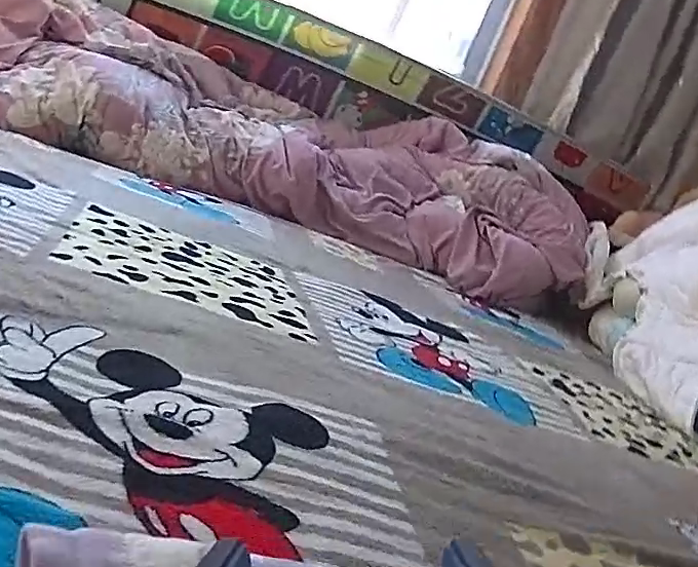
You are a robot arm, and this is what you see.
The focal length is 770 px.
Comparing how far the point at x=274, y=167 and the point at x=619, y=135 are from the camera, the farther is the point at x=619, y=135.
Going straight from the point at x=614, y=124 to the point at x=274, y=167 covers 97 cm.
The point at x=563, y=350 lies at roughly 129 cm from the camera.
